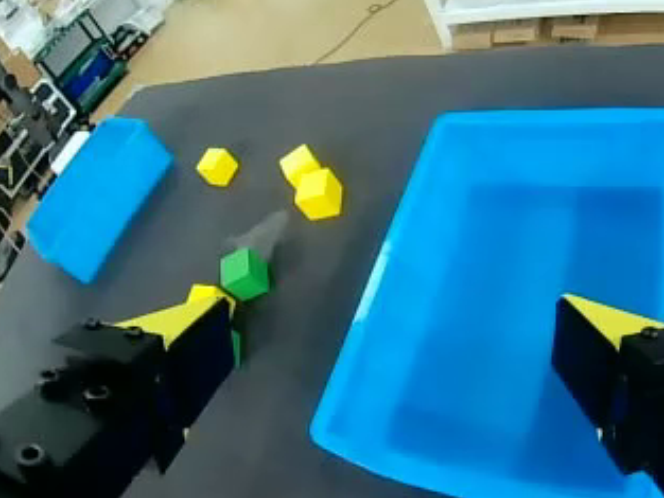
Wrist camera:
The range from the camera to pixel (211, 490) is thirty-one centimetres.
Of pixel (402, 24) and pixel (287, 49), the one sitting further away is pixel (287, 49).
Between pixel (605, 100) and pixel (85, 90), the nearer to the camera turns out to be pixel (605, 100).
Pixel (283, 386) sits thirty-three centimetres from the camera.
